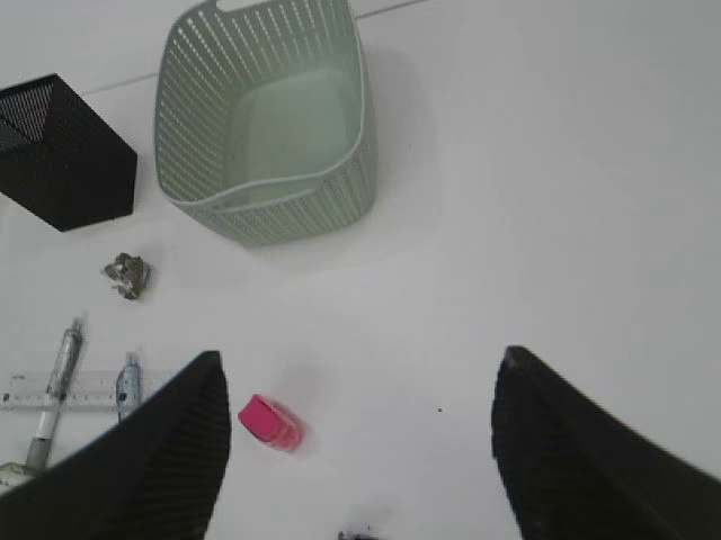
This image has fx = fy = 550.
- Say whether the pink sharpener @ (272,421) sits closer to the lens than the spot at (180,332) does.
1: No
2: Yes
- 2
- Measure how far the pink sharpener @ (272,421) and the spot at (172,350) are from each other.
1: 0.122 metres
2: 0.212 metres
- 1
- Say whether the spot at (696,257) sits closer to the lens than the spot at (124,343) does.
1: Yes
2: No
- 1
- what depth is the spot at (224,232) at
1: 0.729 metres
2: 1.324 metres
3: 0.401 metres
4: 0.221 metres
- 3
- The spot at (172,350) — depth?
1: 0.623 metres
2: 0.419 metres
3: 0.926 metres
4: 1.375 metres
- 2
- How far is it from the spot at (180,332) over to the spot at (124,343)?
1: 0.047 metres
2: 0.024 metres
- 1
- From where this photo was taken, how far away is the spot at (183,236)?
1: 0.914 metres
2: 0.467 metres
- 2
